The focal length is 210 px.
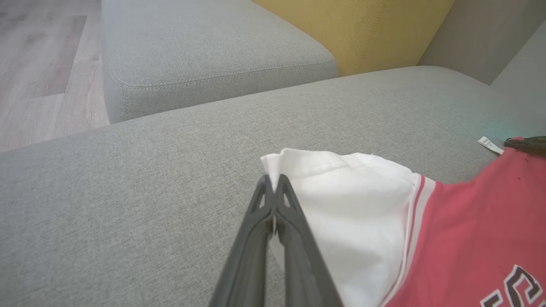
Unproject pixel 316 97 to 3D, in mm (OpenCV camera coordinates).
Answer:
(65, -99, 314)

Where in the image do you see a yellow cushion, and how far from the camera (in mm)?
(367, 30), 523 mm

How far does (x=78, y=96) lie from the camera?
2.771 ft

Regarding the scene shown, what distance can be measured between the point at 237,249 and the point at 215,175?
13.4 cm

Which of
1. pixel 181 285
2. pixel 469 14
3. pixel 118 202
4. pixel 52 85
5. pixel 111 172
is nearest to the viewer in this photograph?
pixel 181 285

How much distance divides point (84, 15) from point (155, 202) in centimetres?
220.9

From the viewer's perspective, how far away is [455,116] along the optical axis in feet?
1.025

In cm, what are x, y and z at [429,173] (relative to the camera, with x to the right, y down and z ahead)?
(16.5, 1.2, 21.7)

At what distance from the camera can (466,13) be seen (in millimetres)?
546

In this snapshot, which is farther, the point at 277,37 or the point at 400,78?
the point at 277,37

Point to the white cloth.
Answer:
(341,201)

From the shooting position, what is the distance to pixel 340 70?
61.8 cm

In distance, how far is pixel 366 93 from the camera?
1.101 feet

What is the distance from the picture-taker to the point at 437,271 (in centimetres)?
14.9

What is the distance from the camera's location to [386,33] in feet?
1.721

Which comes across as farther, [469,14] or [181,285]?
[469,14]

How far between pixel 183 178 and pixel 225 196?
1.69 inches

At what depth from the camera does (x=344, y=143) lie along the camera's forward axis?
234 mm

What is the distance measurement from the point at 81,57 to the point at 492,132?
5.386 ft
